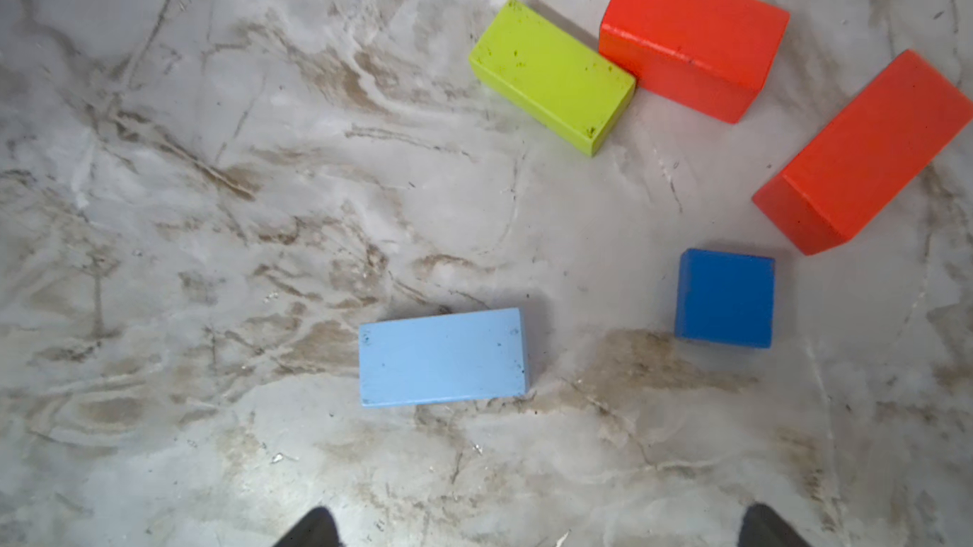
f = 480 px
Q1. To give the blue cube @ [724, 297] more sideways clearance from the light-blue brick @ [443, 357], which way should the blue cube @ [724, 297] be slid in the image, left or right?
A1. right

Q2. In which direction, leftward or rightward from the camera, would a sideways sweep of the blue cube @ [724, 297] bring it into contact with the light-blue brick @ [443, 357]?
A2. leftward

